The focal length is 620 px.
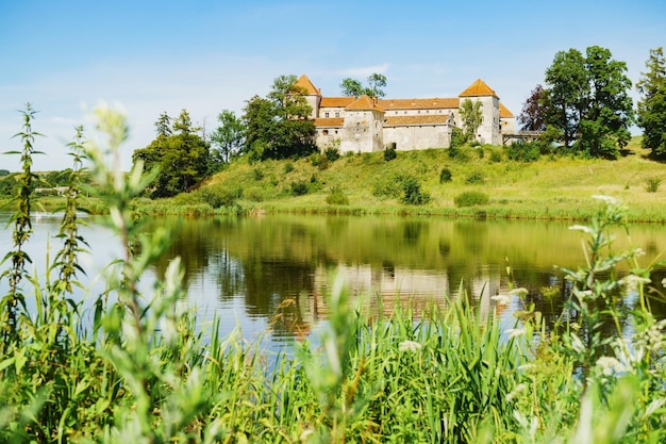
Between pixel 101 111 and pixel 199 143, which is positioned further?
pixel 199 143

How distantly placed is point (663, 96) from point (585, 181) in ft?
44.0

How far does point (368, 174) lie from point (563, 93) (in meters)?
23.5

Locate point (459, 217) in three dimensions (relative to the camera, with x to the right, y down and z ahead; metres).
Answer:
(10.70, -0.36, 52.44)

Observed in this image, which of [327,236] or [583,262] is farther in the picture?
[327,236]

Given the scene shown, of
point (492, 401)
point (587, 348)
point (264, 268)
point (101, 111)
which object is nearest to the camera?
point (101, 111)

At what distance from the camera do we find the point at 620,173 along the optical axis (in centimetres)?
6106

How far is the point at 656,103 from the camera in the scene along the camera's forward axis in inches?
2499

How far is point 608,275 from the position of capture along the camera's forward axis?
60.8 feet

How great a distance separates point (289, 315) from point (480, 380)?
29.7ft

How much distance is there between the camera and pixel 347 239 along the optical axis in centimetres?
3406

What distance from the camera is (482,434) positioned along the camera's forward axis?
3.42 feet

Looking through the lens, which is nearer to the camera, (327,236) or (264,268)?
(264,268)

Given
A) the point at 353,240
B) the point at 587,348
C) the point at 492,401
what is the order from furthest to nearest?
1. the point at 353,240
2. the point at 492,401
3. the point at 587,348

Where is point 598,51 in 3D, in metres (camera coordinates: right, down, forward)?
(28.92, -18.54, 67.31)

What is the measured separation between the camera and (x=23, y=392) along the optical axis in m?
3.63

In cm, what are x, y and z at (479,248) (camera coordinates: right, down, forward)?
(700, 127, 2956)

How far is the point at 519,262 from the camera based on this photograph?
25.1m

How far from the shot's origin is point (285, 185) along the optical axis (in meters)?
74.5

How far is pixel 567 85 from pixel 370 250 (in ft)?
160

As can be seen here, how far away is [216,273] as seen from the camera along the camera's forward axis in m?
21.3

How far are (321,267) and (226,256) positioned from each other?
476 centimetres

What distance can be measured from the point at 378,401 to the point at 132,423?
16.5ft
